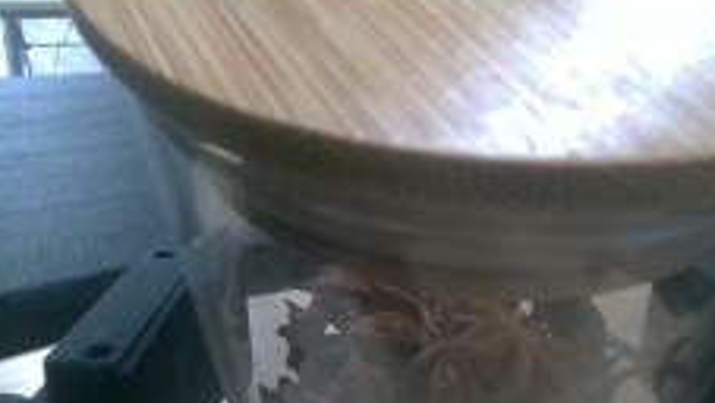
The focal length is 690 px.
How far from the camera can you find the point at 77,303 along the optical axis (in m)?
0.123

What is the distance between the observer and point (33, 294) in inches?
5.04

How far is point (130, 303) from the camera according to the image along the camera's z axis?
0.263 feet

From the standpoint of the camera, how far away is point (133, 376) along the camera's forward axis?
0.070 metres

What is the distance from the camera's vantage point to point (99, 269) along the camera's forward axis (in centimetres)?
12.3
